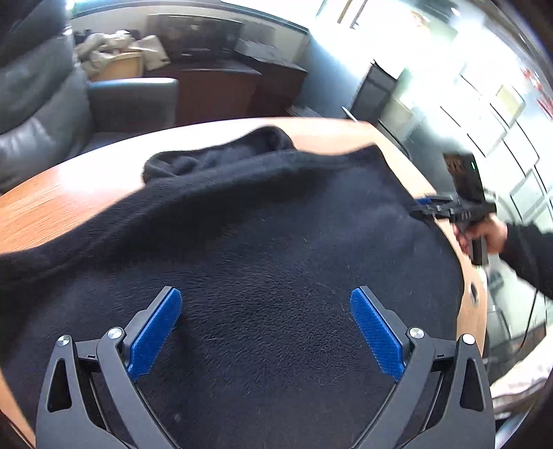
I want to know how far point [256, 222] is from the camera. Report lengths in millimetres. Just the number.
182

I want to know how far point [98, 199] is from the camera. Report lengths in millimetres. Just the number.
178

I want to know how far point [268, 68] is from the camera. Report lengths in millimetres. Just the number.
1164

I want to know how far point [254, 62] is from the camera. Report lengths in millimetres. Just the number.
1121

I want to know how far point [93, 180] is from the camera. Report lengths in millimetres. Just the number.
186

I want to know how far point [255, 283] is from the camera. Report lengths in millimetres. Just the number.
158

